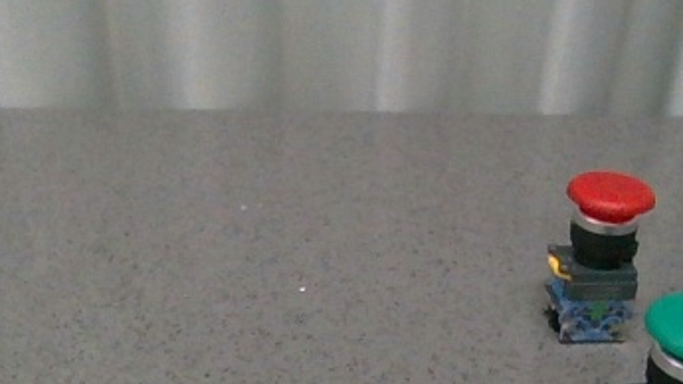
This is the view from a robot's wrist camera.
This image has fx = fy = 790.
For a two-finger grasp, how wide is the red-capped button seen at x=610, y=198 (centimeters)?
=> My estimate is 3.8 cm.
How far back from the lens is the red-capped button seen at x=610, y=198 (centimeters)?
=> Close to 35.0 cm.
